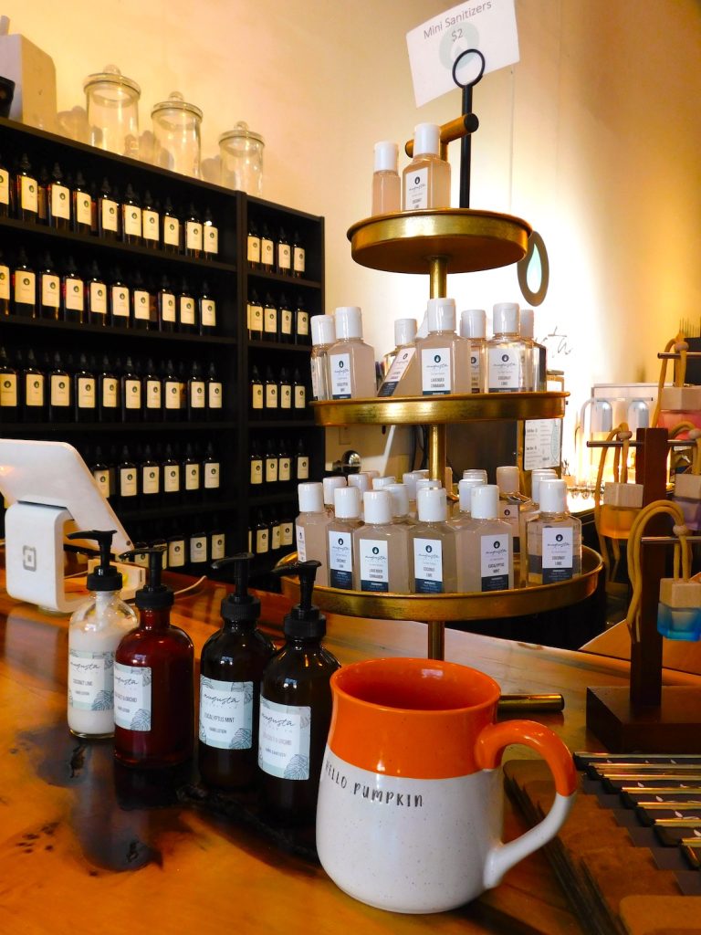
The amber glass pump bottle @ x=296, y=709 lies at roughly 29.4 in from the camera.
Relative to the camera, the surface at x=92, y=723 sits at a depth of 35.2 in.
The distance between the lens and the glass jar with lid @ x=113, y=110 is 81.8 in.
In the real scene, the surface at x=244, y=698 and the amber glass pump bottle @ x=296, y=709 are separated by 2.3 in, point to point.
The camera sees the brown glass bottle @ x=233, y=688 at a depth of 31.1 in.
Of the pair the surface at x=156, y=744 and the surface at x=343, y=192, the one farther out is the surface at x=343, y=192.
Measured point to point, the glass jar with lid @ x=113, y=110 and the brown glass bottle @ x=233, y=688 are 62.0 in apart.
